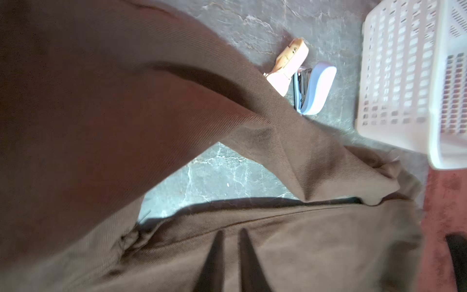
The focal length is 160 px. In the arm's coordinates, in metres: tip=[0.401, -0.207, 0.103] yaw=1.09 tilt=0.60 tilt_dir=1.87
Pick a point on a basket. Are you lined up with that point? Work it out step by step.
Basket: at (412, 100)
Spot straight below the gripper: (193, 191)
Offset right in the picture ≈ 0.258 m
Offset up in the picture ≈ 0.095 m
Picture right, in the arm's axes = (cos(yaw), sin(yaw)) = (cos(1.09), sin(1.09)) = (0.462, 0.887)
Picture up, in the arm's axes = (-sin(yaw), cos(yaw)) = (-0.887, 0.462)
Move = offset right × picture right + offset up × picture up = 0.258 × (0.462, 0.887) + 0.095 × (-0.887, 0.462) = (0.035, 0.273) m
New position = tip + move = (0.401, -0.207) + (0.035, 0.273) = (0.436, 0.066) m
Distance to move = √(0.035² + 0.273²) = 0.275 m
Lined up (within 0.02 m)? 0.275 ≥ 0.02, so no
